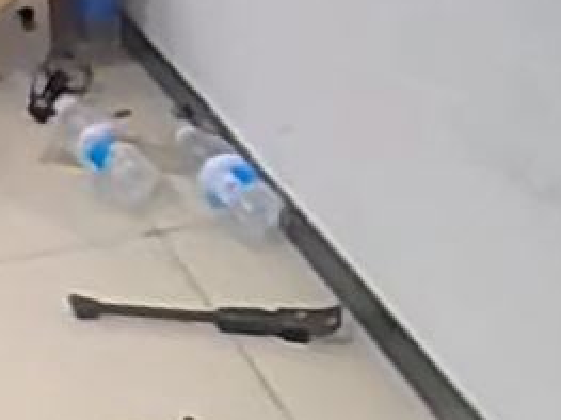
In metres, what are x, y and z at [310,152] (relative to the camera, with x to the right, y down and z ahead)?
(0.031, -0.059, 1.457)

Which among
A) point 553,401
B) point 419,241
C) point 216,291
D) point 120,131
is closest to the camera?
point 553,401

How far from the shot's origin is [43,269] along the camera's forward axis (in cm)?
151.8

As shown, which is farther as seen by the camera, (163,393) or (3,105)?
(3,105)

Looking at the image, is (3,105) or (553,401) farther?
(3,105)

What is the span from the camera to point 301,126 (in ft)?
4.897

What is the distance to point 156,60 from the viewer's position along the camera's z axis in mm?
1897

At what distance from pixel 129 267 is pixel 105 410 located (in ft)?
0.958

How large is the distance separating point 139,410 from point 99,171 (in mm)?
448

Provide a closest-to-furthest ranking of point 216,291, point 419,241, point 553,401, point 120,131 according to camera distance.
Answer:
point 553,401 → point 419,241 → point 216,291 → point 120,131

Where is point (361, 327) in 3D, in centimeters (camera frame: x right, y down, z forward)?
(7.8, 11.4, 136.3)

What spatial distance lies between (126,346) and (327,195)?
24.8cm

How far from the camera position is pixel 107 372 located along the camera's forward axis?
4.406 feet

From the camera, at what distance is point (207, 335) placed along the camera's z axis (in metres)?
1.385

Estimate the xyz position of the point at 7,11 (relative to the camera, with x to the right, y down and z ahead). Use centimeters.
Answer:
(-38.3, -28.0, 205.8)

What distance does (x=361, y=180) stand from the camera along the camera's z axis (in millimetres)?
1366

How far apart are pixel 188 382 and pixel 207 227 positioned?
11.00 inches

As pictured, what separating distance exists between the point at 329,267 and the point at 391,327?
12.6 cm

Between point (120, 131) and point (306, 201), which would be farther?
point (120, 131)

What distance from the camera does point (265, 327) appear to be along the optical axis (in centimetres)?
137.5

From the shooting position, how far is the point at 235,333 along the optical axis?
137.7cm

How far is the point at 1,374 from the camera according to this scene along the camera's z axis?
4.415 ft

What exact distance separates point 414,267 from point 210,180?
378 millimetres
